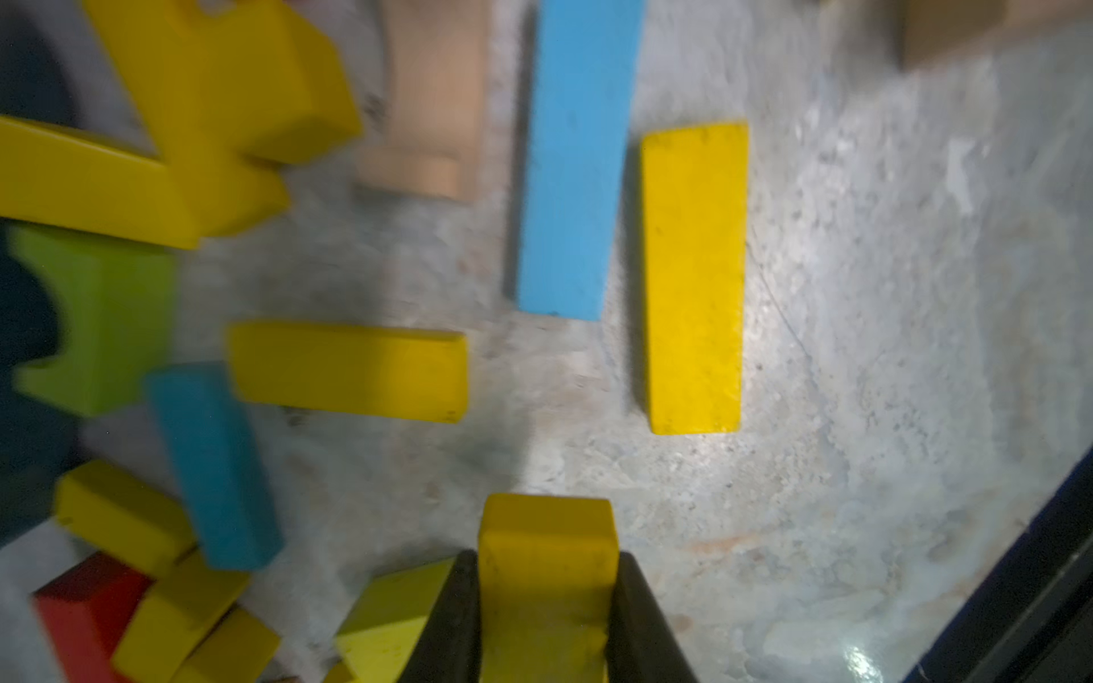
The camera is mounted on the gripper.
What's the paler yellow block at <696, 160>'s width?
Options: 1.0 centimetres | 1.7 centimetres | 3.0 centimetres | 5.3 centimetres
3.0 centimetres
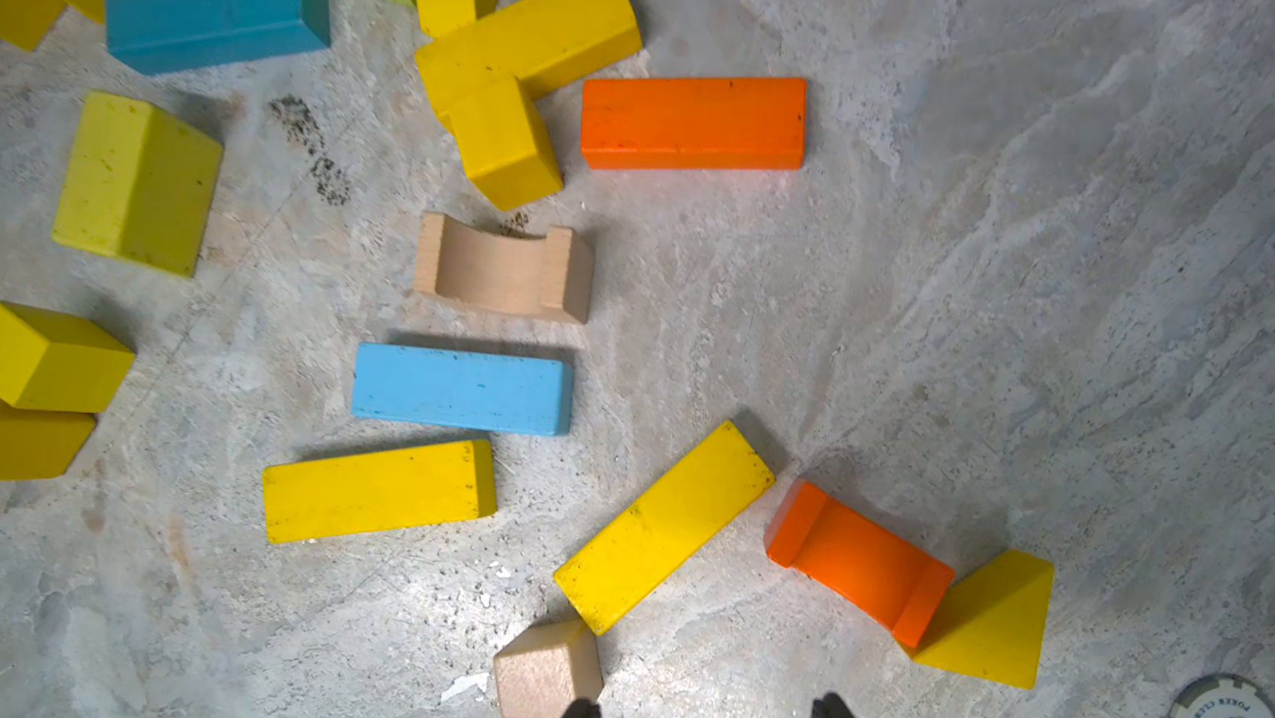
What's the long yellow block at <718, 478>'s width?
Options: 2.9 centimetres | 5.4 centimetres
2.9 centimetres
